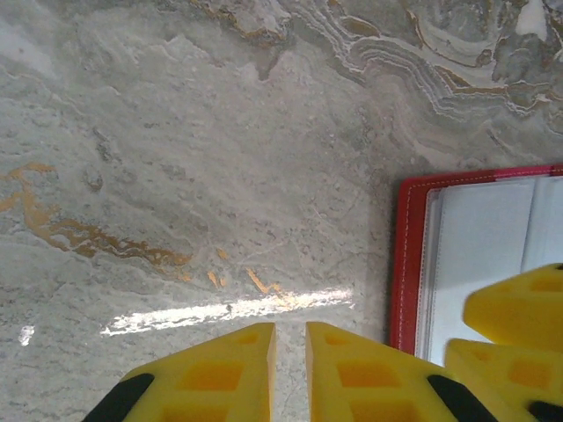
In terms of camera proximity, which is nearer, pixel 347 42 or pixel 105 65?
pixel 105 65

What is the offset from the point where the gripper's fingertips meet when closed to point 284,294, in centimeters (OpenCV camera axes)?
(-0.2, -0.2, 4.4)

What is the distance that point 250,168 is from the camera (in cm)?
12.1

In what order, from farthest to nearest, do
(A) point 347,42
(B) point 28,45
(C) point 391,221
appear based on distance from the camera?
(C) point 391,221 → (A) point 347,42 → (B) point 28,45

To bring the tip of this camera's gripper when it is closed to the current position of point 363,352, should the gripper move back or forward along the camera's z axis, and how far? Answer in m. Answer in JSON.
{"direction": "back", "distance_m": 0.022}

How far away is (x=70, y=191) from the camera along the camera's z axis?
101 millimetres

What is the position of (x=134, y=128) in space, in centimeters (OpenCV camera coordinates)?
(-4.6, -2.5, 10.5)

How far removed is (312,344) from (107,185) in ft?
0.252

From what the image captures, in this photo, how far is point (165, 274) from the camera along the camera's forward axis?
117 mm

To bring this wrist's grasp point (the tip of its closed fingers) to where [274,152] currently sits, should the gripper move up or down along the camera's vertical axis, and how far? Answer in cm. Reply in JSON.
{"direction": "up", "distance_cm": 5.6}

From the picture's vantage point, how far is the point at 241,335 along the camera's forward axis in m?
0.080

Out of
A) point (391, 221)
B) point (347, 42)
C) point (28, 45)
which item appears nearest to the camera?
point (28, 45)

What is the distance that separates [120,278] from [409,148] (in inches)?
4.78

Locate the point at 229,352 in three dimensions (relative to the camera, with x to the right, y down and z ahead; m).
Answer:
(-0.012, 0.029, 0.072)

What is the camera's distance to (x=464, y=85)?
15.0cm

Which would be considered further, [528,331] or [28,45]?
[528,331]

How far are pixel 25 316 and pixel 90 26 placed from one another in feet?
0.286

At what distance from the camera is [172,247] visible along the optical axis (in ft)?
0.382

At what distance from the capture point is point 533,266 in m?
0.182

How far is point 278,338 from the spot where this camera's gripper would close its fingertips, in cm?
5.0

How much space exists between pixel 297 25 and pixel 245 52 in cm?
2.1

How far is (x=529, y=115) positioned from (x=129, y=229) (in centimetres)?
18.8

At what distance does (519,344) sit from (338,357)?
0.335 ft

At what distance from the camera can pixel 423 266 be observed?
156 mm

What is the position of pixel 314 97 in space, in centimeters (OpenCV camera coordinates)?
(1.0, -4.1, 12.4)

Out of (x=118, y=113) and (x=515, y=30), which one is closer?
(x=118, y=113)

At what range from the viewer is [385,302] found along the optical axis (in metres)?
0.158
